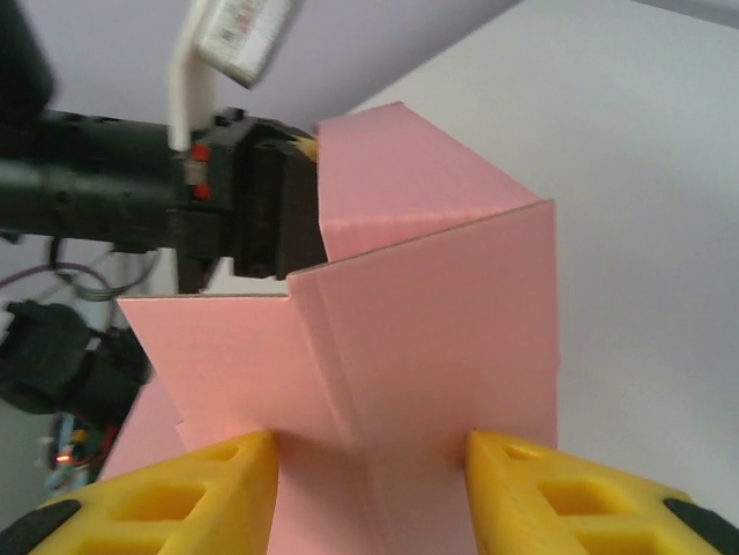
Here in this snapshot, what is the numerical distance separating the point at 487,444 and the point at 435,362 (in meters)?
0.02

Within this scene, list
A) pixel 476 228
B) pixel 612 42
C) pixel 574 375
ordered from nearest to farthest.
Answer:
pixel 476 228, pixel 574 375, pixel 612 42

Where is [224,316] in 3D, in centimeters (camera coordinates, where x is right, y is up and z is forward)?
(-2.7, -0.7, 8.1)

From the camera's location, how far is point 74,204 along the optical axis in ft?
0.62

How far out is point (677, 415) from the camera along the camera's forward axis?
0.28 meters

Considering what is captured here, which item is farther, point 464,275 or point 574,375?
point 574,375

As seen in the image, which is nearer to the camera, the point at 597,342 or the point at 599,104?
the point at 597,342

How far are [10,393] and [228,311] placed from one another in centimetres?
42.3

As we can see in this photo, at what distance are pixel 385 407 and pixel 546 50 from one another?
58.6cm

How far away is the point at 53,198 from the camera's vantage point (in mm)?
188

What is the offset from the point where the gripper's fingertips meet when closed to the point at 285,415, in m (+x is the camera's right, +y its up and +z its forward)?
(-0.018, 0.008, -0.005)

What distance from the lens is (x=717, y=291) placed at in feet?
1.00

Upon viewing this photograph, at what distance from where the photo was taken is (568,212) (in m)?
0.40

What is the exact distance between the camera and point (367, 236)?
0.289ft

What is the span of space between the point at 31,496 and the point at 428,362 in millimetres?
595

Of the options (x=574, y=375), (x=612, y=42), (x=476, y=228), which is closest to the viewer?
(x=476, y=228)

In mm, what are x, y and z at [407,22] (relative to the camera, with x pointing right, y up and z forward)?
(50, 359, 633)

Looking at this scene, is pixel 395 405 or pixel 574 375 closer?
pixel 395 405

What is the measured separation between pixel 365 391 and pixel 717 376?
29.3cm

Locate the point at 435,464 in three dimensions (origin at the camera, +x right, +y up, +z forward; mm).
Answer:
(14, -40, 96)

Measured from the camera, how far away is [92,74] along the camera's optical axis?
54.9 centimetres

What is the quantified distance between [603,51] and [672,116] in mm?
139

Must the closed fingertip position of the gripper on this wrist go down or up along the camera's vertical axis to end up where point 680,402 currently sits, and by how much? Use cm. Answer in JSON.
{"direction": "down", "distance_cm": 4.3}

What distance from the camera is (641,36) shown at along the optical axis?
1.603 feet

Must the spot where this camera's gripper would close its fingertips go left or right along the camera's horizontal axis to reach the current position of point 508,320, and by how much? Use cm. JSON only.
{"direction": "right", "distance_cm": 2.5}

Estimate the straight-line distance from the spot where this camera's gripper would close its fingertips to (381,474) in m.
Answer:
0.006

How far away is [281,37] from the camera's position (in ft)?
0.58
